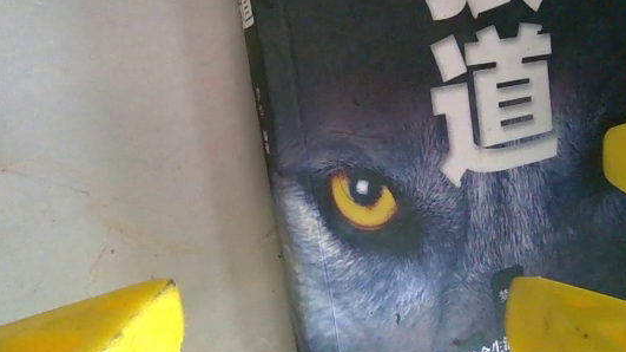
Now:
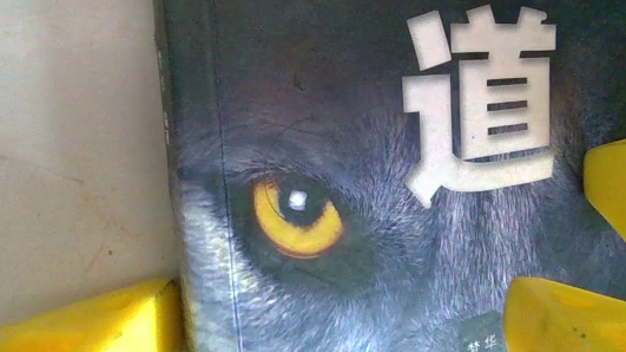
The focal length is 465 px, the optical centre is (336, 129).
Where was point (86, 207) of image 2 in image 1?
[92, 214]
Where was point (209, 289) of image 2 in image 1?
moved
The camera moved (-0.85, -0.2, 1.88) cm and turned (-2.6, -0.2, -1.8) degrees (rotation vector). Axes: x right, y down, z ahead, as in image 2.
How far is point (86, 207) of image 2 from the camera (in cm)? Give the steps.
Same point in image 1: (92, 214)
Lens distortion: small
Corrected for the turn = (92, 214) rotated by (2.6, 0.2, 1.8) degrees = (94, 185)
Disparity in y = 185 - 207 = -22 px
Pixels from centre = 185 - 129 = 56 px
Depth = (focal length * move down - pixels from centre * move ahead) / disparity = (465 * (-0.2) - 56 * 1.88) / (-22) = (-93 - 105.28) / (-22) = -198.28 / (-22) = 9.0 cm
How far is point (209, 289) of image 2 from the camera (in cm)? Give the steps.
Same point in image 1: it moved, so can't triangulate
Depth ~ 8.2 cm
